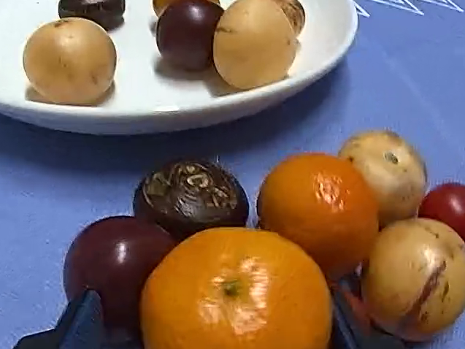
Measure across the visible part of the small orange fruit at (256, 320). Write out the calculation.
True span: about 4.4 cm
Opposite edges: (141, 320), (331, 320)
Span in the image = 331 - 141 = 190 px
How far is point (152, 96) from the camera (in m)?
0.218
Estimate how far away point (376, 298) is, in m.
0.140
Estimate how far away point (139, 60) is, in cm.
23.8
